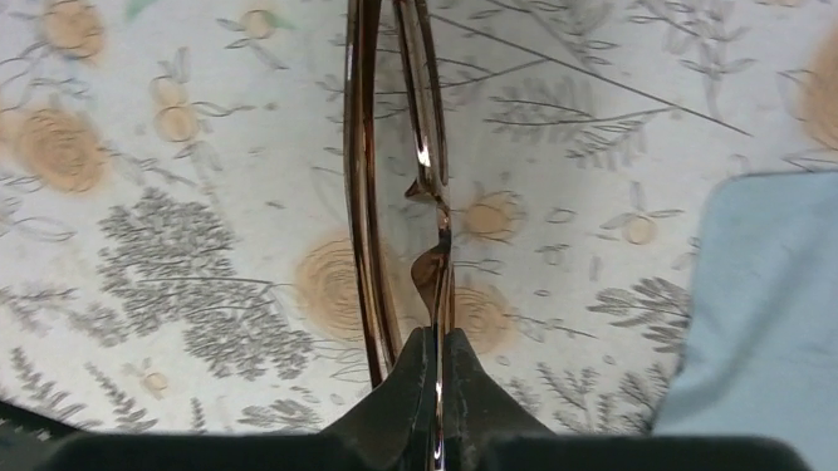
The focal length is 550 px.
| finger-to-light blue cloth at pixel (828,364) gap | 14 cm |
